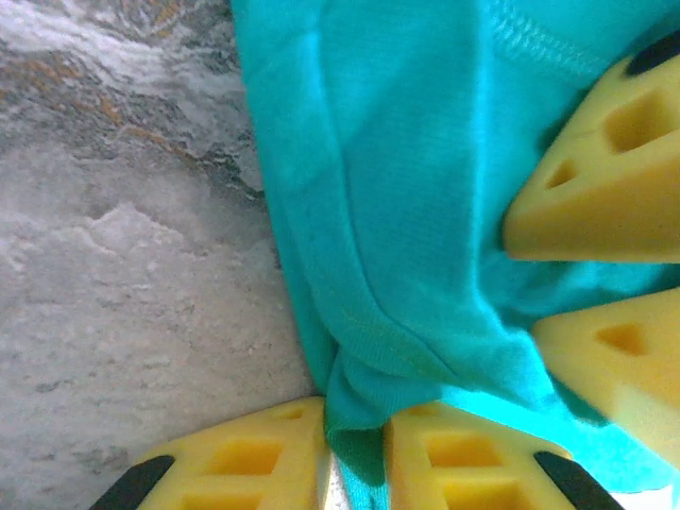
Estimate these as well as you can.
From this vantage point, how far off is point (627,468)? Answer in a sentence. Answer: I'd say 13 cm.
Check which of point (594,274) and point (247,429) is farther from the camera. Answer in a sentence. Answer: The more distant is point (594,274).
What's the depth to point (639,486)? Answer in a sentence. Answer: The camera is 13 cm from point (639,486).
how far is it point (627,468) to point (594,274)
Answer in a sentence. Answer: They're about 8 cm apart.
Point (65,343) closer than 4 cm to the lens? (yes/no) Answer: no
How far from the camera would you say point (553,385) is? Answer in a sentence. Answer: That's 8 cm.
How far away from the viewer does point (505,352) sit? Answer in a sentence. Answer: It's roughly 8 cm from the lens.
